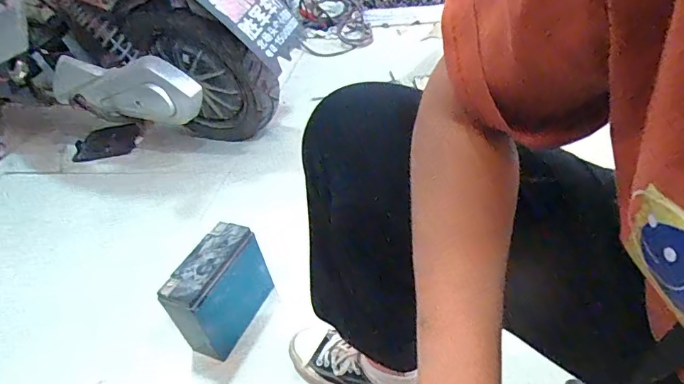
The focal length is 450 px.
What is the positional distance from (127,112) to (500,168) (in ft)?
3.53

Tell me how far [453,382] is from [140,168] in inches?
47.09

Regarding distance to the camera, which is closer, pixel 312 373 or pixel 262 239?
pixel 312 373

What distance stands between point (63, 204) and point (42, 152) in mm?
330

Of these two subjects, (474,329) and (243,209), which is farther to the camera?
(243,209)

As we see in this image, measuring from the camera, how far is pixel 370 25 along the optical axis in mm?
1873

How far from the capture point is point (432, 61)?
5.297 ft

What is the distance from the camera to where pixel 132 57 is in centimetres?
110.2

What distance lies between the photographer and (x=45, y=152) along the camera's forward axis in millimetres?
1387

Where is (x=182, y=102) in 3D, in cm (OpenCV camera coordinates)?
(-38.7, -21.8, 110.0)

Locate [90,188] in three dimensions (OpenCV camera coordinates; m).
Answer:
(-0.676, -0.009, 1.217)

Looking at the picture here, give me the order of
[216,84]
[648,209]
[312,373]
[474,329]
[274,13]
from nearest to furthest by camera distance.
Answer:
[648,209]
[474,329]
[312,373]
[274,13]
[216,84]

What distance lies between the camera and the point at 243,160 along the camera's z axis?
4.206 ft

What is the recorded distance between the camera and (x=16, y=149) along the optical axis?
1.39 metres

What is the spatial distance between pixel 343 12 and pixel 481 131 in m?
1.75

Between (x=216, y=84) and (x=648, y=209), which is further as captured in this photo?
(x=216, y=84)

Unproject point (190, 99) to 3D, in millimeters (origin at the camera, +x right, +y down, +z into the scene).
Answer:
(-364, -223, 1089)

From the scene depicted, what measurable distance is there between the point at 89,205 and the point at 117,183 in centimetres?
10.2

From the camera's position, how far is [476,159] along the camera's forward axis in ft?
1.02

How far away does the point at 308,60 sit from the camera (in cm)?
169.8

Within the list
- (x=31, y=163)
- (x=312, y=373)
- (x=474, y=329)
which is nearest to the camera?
(x=474, y=329)

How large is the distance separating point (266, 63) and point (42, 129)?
0.81m

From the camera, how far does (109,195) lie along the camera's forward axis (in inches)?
46.51
